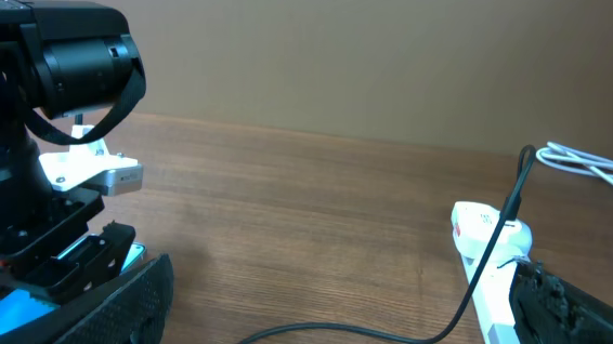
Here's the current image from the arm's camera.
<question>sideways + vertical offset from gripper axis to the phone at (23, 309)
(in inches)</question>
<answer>left 9.3, down 5.7</answer>
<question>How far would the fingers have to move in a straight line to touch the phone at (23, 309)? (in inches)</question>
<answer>11.8</answer>
